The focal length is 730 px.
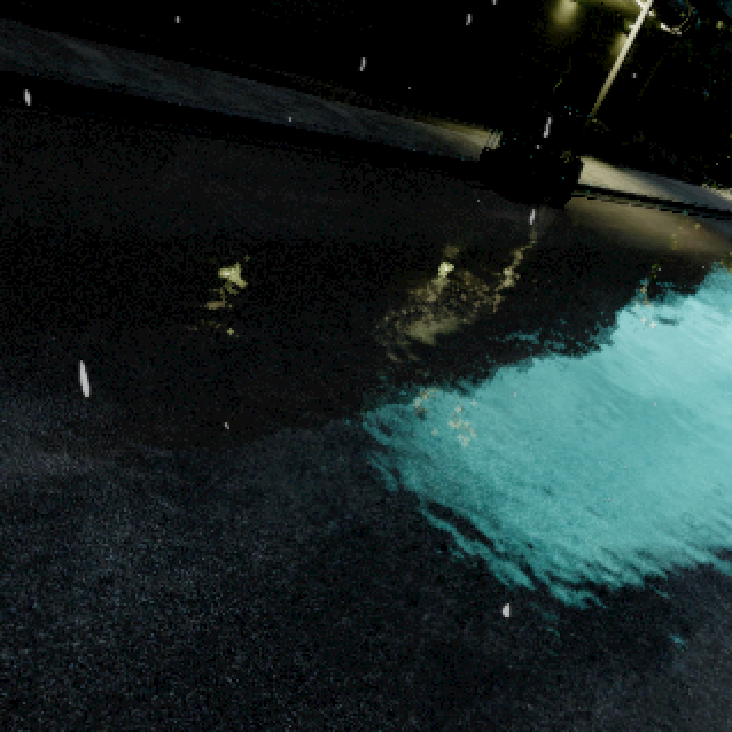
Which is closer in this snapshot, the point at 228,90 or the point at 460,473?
the point at 460,473

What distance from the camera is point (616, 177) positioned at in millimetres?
23640

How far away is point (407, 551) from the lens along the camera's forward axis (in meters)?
4.88

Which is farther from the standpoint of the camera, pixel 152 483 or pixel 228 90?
pixel 228 90

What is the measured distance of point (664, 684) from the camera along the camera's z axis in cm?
469

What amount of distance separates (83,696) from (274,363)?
2978 mm

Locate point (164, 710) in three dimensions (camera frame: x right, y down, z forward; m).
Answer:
(-0.79, 1.39, 3.58)

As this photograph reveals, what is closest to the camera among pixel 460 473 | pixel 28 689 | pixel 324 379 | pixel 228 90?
pixel 28 689

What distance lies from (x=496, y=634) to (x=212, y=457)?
79.8 inches

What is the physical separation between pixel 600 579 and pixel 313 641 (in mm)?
2265

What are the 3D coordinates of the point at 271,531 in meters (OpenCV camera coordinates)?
(-0.49, 0.90, 4.64)

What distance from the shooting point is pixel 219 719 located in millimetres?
3627

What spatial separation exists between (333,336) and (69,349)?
2.26m

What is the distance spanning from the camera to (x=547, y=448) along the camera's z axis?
6.61 meters

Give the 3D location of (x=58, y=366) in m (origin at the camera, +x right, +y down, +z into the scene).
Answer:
(-1.90, -0.06, 5.20)

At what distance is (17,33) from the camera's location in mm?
10172

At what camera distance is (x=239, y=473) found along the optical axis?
16.2ft

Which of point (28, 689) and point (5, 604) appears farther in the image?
point (5, 604)

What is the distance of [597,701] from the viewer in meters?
4.41

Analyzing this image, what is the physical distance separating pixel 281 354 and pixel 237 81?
8.45m

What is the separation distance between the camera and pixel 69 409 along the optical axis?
193 inches

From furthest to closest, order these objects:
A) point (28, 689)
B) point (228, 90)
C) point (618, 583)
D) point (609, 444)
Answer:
point (228, 90), point (609, 444), point (618, 583), point (28, 689)

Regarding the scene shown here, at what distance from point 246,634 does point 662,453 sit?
4.94 metres
